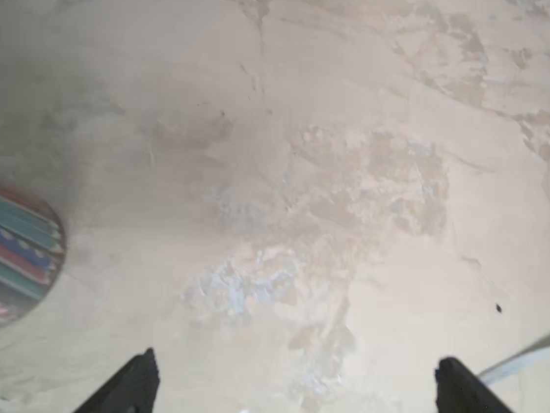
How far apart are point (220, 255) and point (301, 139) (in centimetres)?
10.7

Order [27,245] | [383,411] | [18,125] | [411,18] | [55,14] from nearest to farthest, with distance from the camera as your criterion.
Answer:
[27,245] < [383,411] < [18,125] < [55,14] < [411,18]

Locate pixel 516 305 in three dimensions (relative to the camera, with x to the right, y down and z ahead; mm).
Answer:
(193, 73, 255)

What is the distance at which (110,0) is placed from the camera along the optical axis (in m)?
0.282

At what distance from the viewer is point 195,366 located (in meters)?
0.225

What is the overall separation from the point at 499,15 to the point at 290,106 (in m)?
0.256

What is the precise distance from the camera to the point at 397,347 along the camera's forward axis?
23.9 cm

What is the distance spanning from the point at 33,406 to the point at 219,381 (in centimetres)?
10.9

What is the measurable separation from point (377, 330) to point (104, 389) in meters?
0.199

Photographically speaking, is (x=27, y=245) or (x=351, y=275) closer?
(x=27, y=245)

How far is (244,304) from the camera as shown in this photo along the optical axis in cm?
23.6

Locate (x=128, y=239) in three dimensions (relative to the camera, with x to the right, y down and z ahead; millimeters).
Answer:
(-102, 21, 239)

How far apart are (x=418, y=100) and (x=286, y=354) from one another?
23.0 cm

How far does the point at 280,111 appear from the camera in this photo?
0.897ft

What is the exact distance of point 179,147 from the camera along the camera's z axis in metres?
0.258

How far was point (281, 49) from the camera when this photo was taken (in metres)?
0.288

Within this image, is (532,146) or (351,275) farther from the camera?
(532,146)

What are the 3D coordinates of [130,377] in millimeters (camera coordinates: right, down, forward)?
(-37, 41, 90)

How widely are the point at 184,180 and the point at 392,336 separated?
0.617ft

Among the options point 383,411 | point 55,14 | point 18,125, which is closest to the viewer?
point 383,411

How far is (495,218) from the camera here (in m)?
0.270

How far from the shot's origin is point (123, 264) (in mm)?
235

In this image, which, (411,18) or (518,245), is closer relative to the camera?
(518,245)
